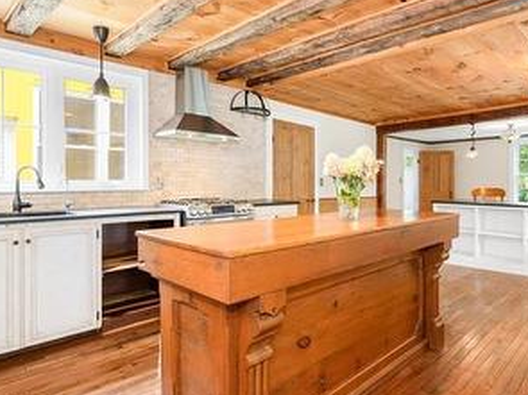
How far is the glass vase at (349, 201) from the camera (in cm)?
240.8
